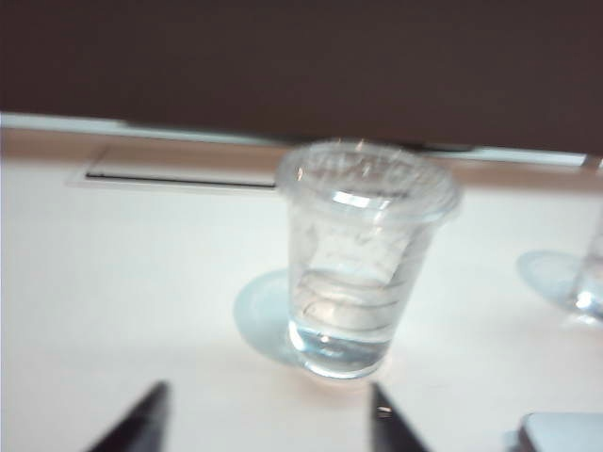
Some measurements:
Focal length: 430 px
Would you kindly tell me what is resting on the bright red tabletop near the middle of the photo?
The tabletop is actually white rather than red, and a clear cup is standing on it.

Depth comparison between the spot at (194, 78) and the coffee cup at (364, 255): which is farther?
spot at (194, 78)

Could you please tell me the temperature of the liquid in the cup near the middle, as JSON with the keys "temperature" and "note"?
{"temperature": null, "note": "The temperature can't be told from a photo."}

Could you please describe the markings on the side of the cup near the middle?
Horizontal rings or ridges

Not the pixel distance, the real one: how far is the coffee cup at (364, 255) from the spot at (182, 365)? In inches, please. Leave out the unit.
5.3

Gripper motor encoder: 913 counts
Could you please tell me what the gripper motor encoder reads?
The gripper motor encoder reads 913 counts.

Is it the spot at (397, 246) or the spot at (160, 434) that's farther from the camera?
spot at (397, 246)

